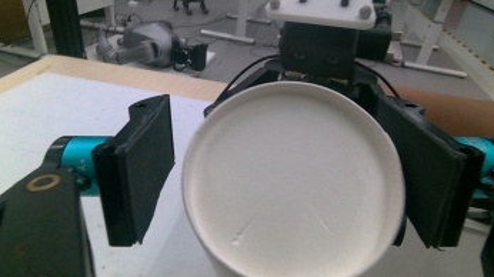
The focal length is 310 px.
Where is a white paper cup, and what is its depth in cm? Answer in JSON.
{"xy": [293, 182], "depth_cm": 8.9}
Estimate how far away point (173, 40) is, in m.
1.996
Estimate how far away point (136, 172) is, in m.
0.081
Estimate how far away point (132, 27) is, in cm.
204.2
